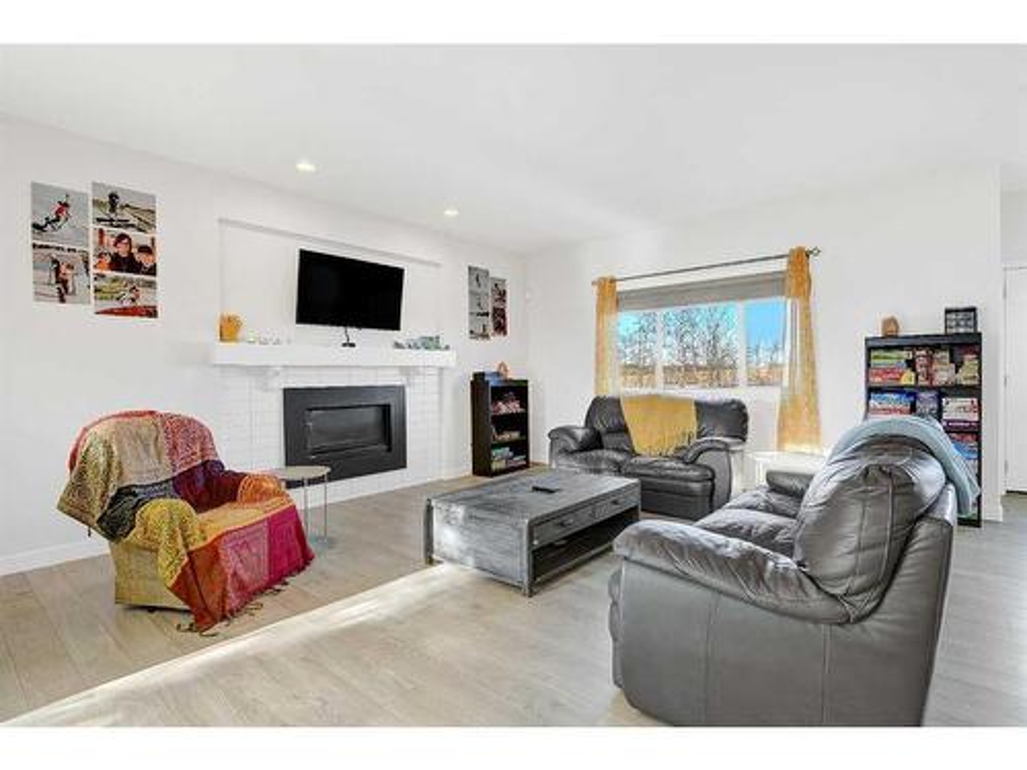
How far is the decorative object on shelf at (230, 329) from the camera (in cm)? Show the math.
Edges: (230, 313), (230, 342)
Physical size ≈ 21.8 cm
Apparent size = 342 - 313 = 29 px
Focal length ≈ 540 px
Depth = focal length * physical size / apparent size = 540 * 21.8 / 29 = 405.9 cm
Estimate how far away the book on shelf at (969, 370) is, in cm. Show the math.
Edges: (968, 350), (968, 385)
Physical size ≈ 24.9 cm
Apparent size = 385 - 350 = 35 px
Depth = focal length * physical size / apparent size = 540 * 24.9 / 35 = 384.2 cm
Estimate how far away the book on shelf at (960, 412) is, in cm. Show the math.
Edges: (941, 412), (980, 412)
Physical size ≈ 28.4 cm
Apparent size = 980 - 941 = 39 px
Depth = focal length * physical size / apparent size = 540 * 28.4 / 39 = 393.2 cm
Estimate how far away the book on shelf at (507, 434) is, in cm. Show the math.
Edges: (492, 433), (522, 437)
Physical size ≈ 33.5 cm
Apparent size = sqrt((522 - 492)^2 + (437 - 433)^2) = 30 px
Depth = focal length * physical size / apparent size = 540 * 33.5 / 30 = 603.0 cm
